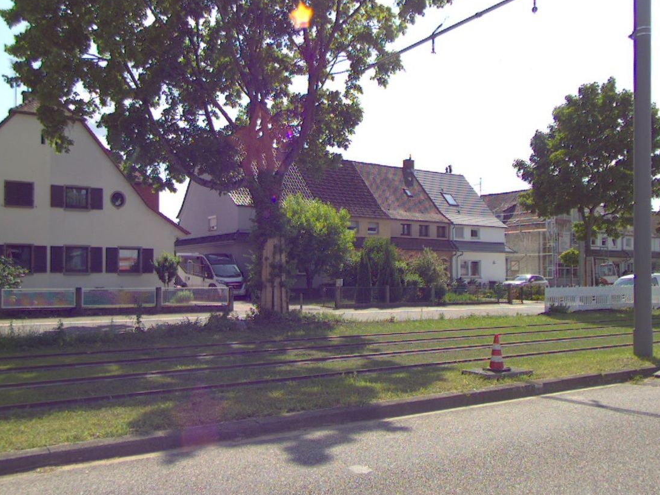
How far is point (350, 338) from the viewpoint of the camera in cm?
1385

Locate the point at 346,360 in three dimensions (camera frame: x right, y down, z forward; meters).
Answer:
(0.28, 1.90, 10.46)

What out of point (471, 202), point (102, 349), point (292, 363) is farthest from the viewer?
point (471, 202)

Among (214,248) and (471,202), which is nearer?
(214,248)

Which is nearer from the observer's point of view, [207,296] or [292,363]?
[292,363]

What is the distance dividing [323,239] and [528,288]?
15.0 meters

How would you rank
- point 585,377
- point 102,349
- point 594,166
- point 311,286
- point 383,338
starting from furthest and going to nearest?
point 311,286 > point 594,166 > point 383,338 > point 102,349 > point 585,377

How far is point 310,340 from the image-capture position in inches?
505

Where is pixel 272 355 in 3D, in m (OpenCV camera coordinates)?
(-1.07, 1.91, 10.85)

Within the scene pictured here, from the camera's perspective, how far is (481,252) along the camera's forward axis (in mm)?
51282

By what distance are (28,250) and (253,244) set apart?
13723 mm

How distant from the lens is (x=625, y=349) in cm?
1182

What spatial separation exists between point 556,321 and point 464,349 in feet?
28.2

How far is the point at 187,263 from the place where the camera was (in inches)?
1423

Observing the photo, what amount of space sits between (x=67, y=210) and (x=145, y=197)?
5.02 metres

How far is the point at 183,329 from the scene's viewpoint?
14002mm

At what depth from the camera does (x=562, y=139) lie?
28746 millimetres

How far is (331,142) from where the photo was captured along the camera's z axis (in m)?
22.3

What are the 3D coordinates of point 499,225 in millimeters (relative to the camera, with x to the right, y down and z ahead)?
(14122, -1787, 52792)

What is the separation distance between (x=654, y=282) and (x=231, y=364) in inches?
1044

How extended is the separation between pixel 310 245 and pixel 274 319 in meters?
19.4

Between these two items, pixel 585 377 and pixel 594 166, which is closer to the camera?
pixel 585 377

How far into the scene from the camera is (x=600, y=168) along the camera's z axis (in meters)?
25.9
